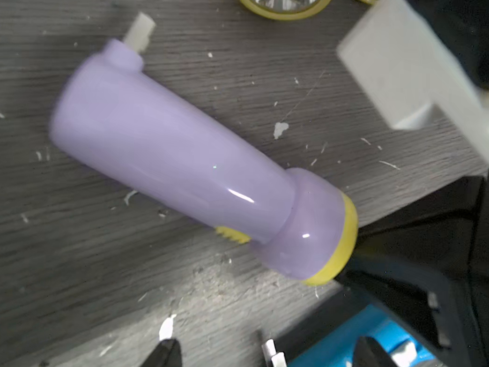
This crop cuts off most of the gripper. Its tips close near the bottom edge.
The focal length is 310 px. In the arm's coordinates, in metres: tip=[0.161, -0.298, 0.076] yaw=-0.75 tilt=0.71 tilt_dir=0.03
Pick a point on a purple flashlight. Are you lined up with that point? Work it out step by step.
Purple flashlight: pixel (184, 162)
Spot straight below the gripper: (196, 295)
Error right in the picture ≈ -0.016 m
Error up in the picture ≈ 0.056 m
Picture right, in the arm's axes = (cos(yaw), sin(yaw)) = (cos(-0.75), sin(-0.75)) = (0.732, -0.682)
Picture up, in the arm's axes = (-sin(yaw), cos(yaw)) = (0.682, 0.732)
Move = error right · picture right + error up · picture up = -0.016 · (0.732, -0.682) + 0.056 · (0.682, 0.732) = (0.026, 0.052) m
Target = tip + move = (0.161, -0.298) + (0.026, 0.052) = (0.187, -0.246) m
Length of the move = √(0.026² + 0.052²) = 0.058 m
Lined up (within 0.02 m)? 0.058 ≥ 0.02, so no
